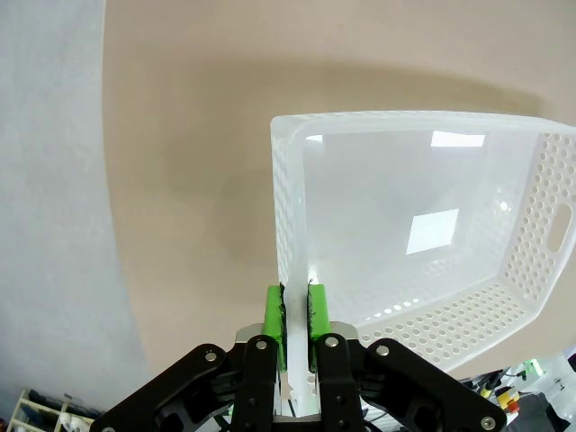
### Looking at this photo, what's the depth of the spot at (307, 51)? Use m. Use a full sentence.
The estimated depth of the spot at (307, 51) from the camera is 0.206 meters.

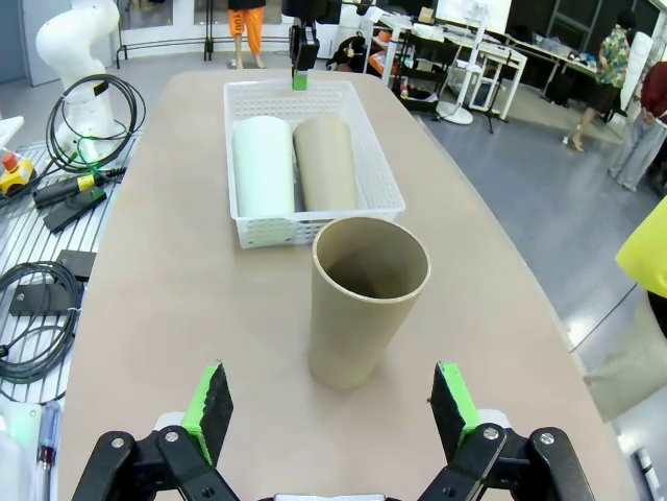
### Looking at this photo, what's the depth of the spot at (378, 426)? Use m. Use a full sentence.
The estimated depth of the spot at (378, 426) from the camera is 0.338 meters.

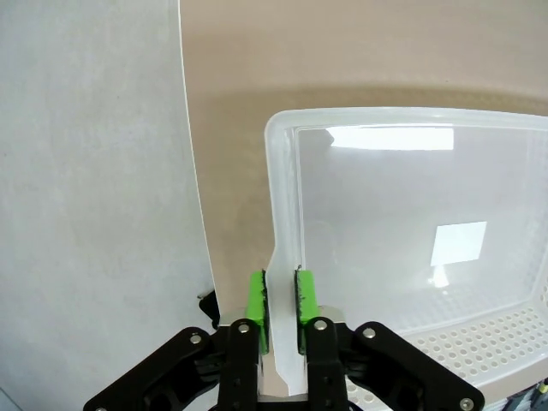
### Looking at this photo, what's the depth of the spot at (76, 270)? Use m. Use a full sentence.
The estimated depth of the spot at (76, 270) from the camera is 1.291 meters.

